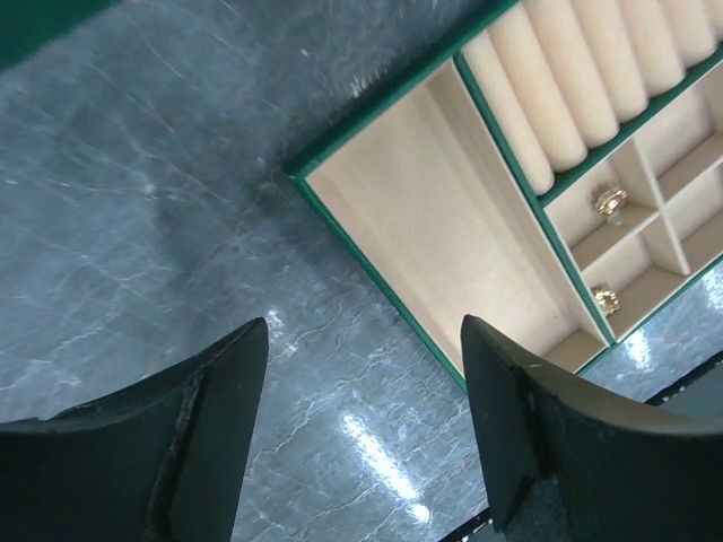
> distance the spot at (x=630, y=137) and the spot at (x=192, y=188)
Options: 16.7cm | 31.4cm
16.7cm
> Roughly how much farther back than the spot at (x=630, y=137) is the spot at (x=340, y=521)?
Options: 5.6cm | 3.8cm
5.6cm
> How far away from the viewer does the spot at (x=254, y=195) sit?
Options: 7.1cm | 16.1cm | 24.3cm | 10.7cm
16.1cm
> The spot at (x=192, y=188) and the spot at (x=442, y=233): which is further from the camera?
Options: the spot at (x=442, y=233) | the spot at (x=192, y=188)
the spot at (x=442, y=233)
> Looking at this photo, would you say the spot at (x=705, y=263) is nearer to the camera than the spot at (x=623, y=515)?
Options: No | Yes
No
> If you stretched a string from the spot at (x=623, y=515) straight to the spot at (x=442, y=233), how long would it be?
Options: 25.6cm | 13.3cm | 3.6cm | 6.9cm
13.3cm
